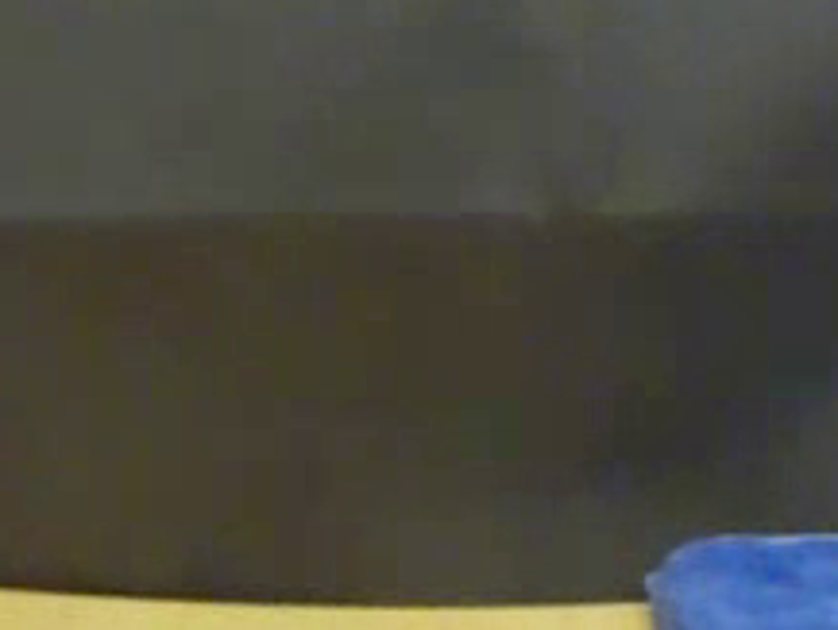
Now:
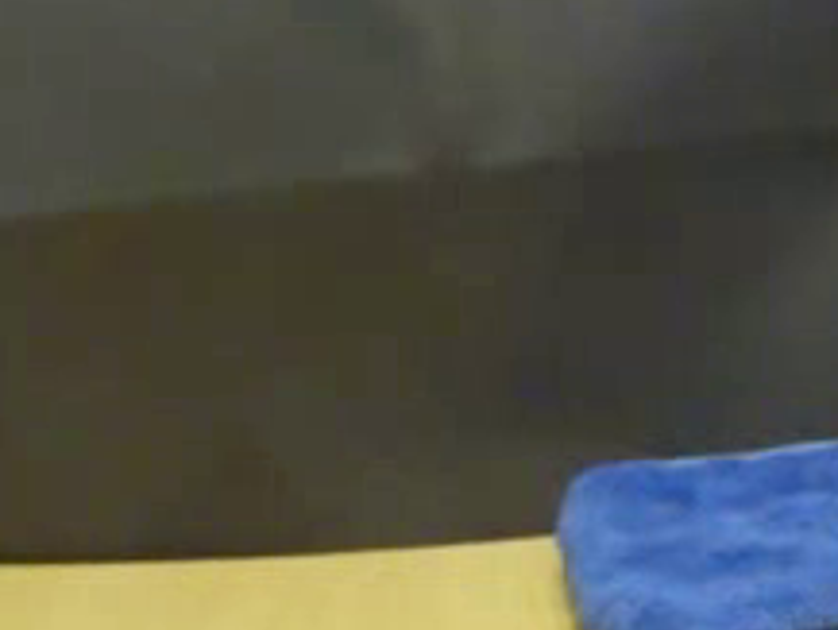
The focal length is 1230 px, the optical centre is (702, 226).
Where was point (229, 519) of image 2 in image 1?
[281, 562]
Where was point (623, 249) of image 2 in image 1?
[735, 311]
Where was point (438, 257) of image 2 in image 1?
[543, 302]
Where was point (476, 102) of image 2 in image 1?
[603, 143]
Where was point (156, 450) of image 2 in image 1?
[210, 482]
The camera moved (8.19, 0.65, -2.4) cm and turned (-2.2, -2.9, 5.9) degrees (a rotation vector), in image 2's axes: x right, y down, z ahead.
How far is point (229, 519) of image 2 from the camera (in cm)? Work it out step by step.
Same point in image 1: (281, 562)
Lens distortion: too large to triangulate
Depth by eye ≈ 54.1 cm
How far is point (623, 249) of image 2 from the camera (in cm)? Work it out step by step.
Same point in image 1: (735, 311)
Lens distortion: too large to triangulate
Depth by eye ≈ 57.2 cm
